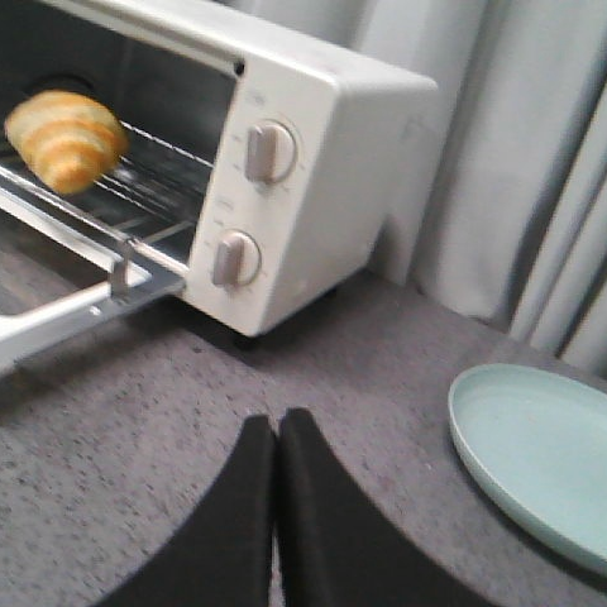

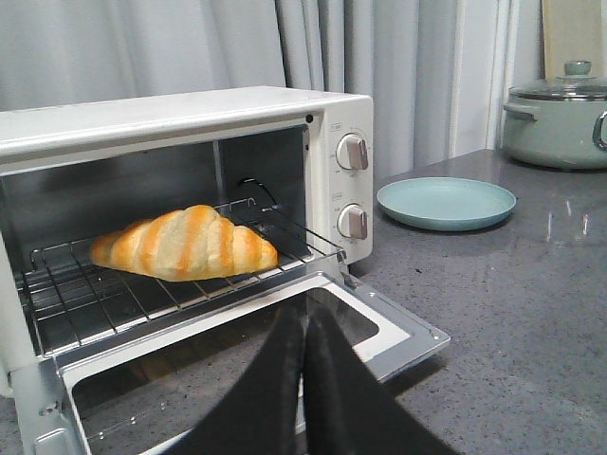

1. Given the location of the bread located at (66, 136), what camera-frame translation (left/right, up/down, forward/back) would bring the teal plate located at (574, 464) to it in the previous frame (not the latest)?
35.4 centimeters left, 22.9 centimeters up and 0.3 centimeters back
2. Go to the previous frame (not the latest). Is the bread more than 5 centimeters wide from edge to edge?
yep
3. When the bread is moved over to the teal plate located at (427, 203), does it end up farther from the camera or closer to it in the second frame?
farther
